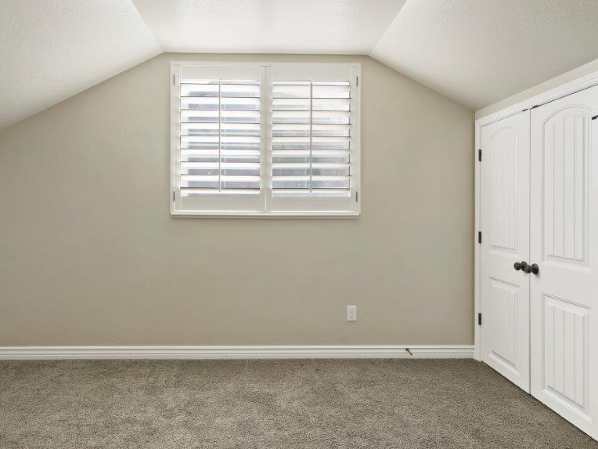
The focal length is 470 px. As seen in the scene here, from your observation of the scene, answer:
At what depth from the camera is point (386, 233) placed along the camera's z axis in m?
3.94

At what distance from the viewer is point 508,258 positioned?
3499 millimetres

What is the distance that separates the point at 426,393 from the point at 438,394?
0.08 m

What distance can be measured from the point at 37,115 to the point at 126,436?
260cm

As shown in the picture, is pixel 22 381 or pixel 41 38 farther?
pixel 22 381

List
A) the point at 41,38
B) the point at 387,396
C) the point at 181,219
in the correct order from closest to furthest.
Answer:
the point at 41,38, the point at 387,396, the point at 181,219

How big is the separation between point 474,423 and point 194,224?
2.42 meters

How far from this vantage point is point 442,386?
11.2 ft

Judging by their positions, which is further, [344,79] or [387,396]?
[344,79]

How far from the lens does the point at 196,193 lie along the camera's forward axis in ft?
12.5

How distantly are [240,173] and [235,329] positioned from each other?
1.28 m

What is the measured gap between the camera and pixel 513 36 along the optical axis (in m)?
2.68

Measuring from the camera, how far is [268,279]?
154 inches

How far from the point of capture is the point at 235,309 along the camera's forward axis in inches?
153

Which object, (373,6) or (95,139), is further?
(95,139)

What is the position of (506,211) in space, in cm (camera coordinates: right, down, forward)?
(150, -10, 349)

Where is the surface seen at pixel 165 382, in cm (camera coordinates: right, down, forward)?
(-96, 112, 337)

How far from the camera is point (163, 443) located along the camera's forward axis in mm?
2525

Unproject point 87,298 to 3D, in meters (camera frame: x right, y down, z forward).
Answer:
(-1.73, 0.60, 3.79)

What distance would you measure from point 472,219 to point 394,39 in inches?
63.1

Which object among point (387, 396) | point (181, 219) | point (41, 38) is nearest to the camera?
point (41, 38)

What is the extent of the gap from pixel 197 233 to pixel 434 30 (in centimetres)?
231

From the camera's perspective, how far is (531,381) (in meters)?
3.24
